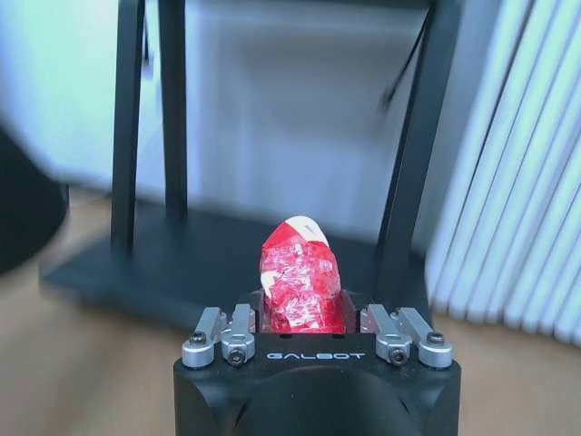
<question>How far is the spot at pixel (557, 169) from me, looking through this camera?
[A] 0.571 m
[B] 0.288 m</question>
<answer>[A]</answer>
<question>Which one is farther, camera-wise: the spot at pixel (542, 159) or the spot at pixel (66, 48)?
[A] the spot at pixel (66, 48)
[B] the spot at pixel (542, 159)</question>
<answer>[A]</answer>
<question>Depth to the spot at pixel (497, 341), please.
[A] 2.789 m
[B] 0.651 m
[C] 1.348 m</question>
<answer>[B]</answer>
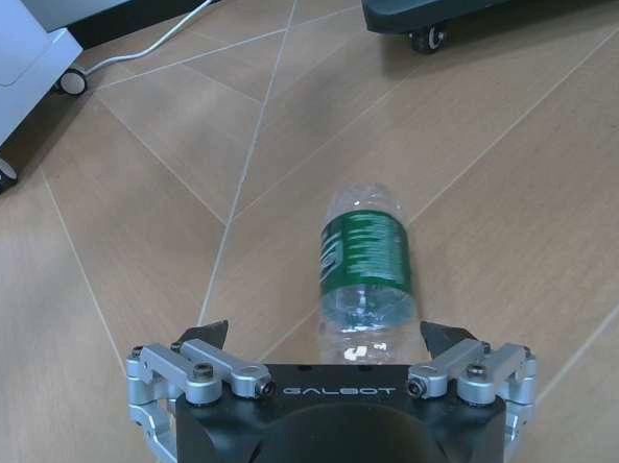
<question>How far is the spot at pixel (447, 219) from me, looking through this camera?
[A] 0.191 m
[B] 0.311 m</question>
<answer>[B]</answer>
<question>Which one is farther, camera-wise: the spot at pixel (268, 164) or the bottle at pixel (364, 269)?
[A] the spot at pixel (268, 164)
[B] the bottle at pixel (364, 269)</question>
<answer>[A]</answer>
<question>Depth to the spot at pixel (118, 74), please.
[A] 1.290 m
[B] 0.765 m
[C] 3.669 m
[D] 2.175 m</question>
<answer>[B]</answer>
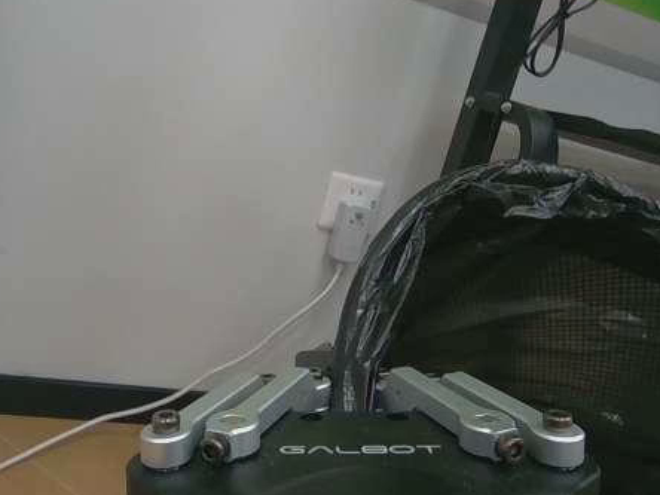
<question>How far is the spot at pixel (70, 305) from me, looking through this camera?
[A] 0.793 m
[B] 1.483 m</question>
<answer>[A]</answer>
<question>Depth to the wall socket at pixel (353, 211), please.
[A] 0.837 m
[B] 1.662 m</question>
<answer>[A]</answer>
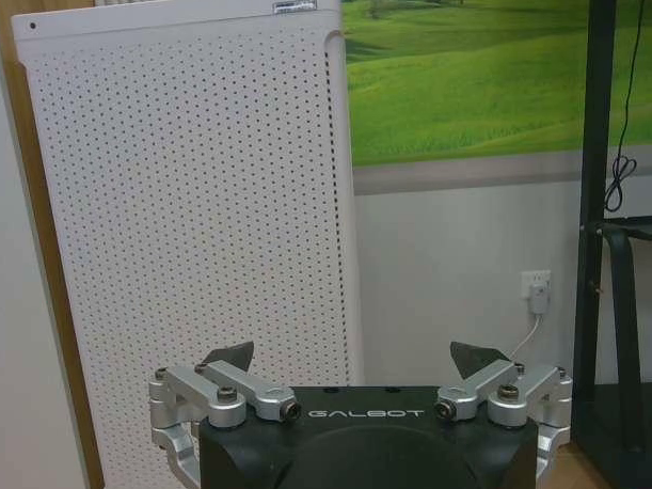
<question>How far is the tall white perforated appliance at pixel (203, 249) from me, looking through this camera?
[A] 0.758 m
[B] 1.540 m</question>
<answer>[A]</answer>
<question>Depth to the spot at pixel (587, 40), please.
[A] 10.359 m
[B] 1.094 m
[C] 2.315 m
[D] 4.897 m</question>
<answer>[B]</answer>
